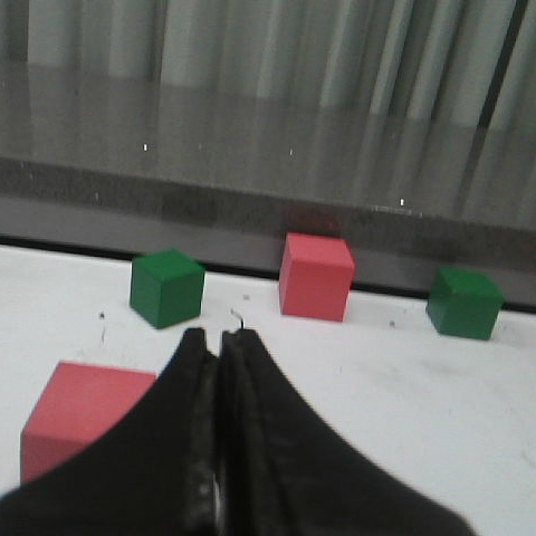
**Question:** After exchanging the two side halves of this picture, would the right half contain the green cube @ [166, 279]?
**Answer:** yes

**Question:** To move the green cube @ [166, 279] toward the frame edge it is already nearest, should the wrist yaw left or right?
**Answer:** right

